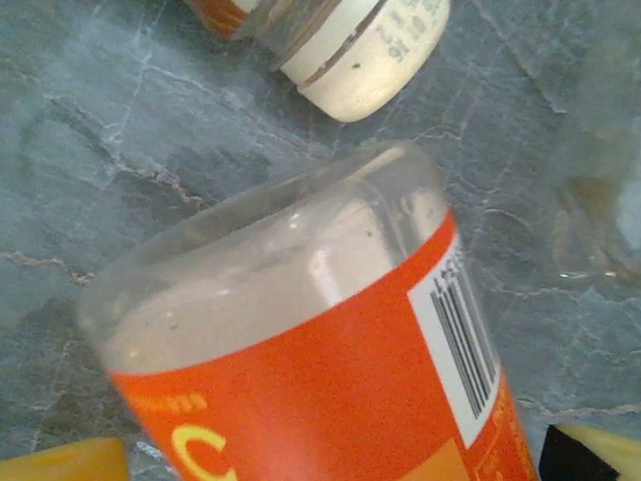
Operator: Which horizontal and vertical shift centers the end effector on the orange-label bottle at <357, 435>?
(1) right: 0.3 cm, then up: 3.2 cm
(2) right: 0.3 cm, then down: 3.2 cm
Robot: 1
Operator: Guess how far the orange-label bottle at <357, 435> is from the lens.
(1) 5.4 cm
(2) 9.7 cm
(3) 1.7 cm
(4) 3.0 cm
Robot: 1
